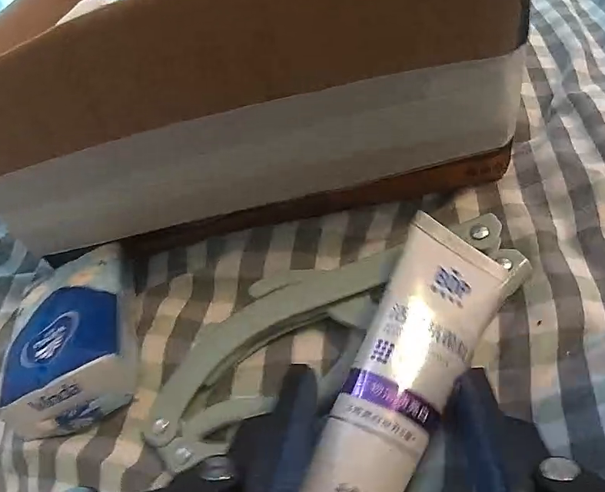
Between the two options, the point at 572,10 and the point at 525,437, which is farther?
the point at 572,10

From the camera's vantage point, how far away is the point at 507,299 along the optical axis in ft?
0.449

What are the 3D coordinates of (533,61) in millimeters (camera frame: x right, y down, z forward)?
(123, -104, 224)

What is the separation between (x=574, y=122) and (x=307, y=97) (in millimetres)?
125

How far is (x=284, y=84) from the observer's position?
0.136 metres

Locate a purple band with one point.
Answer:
(397, 397)

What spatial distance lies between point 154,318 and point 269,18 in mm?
112

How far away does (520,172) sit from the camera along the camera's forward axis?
18.0cm

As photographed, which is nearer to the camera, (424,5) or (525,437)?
(525,437)

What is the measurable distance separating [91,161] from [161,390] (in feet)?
0.263

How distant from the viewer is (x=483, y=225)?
15.8 cm

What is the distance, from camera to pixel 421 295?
4.63 inches

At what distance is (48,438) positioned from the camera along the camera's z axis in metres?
0.136

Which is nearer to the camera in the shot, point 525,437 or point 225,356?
point 525,437

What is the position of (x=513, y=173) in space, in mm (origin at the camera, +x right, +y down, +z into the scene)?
(86, -31, 181)

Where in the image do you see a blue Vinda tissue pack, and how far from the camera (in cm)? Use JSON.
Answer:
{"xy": [70, 358], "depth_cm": 13.5}

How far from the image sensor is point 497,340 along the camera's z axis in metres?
0.130

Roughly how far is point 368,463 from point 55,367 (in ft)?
0.335

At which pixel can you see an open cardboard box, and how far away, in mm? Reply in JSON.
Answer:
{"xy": [250, 74], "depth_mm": 132}

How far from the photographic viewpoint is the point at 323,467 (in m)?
0.100
